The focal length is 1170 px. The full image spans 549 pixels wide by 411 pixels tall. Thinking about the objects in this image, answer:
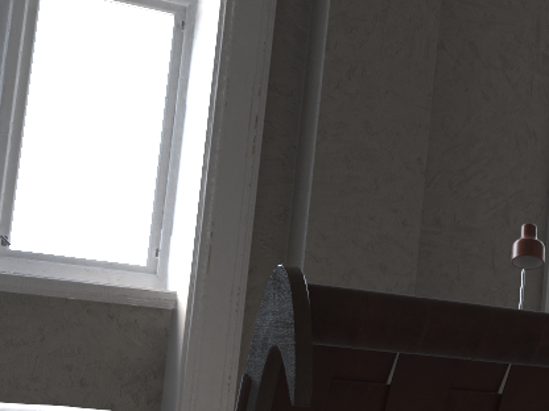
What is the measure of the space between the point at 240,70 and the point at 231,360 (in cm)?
110

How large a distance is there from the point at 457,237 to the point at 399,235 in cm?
41

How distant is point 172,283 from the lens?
15.4 feet

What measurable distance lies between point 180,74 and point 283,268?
162 inches

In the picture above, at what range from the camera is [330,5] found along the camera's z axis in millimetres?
4518

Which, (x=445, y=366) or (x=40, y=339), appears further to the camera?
(x=40, y=339)

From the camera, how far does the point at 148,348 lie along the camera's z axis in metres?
4.59

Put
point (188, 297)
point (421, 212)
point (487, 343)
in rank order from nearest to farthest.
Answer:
1. point (487, 343)
2. point (188, 297)
3. point (421, 212)

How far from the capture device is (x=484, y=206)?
4.88 meters

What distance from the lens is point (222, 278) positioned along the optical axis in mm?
4452

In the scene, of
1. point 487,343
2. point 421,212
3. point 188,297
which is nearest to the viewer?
point 487,343

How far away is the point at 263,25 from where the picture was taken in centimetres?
460

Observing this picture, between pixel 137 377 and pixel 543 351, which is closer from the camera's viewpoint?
pixel 543 351

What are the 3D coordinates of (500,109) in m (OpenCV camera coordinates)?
(0.96, -0.41, 4.95)

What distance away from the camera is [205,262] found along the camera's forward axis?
14.6 feet

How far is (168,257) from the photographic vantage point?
4805 mm

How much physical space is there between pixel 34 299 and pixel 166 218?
63cm

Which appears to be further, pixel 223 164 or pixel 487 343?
pixel 223 164

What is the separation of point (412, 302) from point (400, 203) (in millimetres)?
3667

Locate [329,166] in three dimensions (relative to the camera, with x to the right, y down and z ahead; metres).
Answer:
(0.21, -0.15, 4.45)

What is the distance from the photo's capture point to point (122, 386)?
14.9ft

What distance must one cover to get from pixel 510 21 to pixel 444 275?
115 cm

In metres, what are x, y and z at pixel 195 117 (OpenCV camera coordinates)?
(-0.30, -0.34, 4.69)
